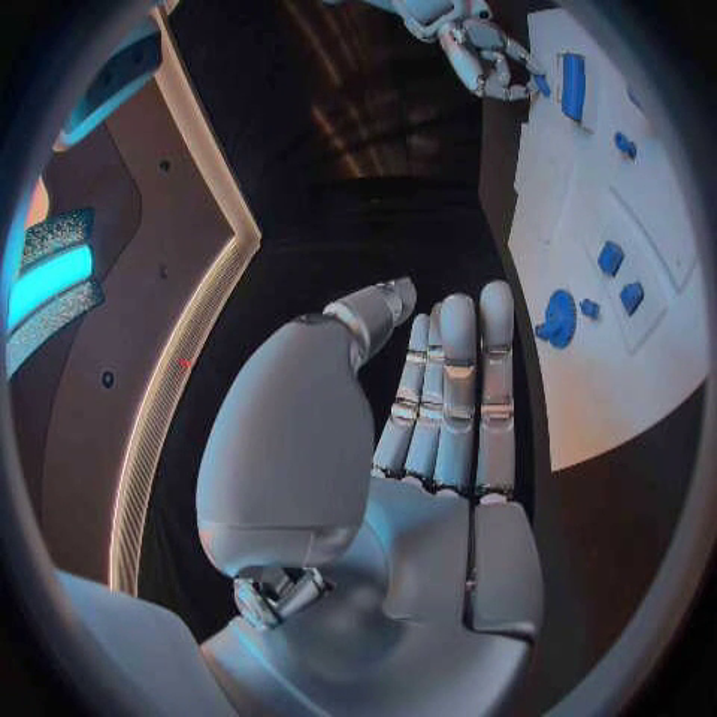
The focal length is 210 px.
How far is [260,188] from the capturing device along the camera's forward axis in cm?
134.1

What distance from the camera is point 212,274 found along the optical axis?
4.150 feet

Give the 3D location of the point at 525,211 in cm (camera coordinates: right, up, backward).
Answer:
(30.3, 21.4, -25.8)

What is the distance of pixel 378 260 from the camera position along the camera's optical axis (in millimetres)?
980

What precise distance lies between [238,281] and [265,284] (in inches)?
16.61

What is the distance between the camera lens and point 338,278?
1.032m

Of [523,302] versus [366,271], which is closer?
[523,302]

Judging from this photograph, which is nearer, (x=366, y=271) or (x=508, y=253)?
(x=508, y=253)

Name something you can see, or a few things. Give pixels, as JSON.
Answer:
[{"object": "board", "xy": [614, 389]}]

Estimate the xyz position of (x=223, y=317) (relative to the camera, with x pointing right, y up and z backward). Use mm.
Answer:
(-1058, 238, -1330)

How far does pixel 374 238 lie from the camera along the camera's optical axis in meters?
1.061

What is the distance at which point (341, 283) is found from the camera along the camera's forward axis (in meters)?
1.014

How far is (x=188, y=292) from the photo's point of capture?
3.628ft

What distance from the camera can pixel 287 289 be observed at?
3.822 ft

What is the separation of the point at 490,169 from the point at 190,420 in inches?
71.51

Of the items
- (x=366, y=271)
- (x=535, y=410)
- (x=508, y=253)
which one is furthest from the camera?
(x=366, y=271)

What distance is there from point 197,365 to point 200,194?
3.389 feet

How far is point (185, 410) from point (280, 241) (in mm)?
1274
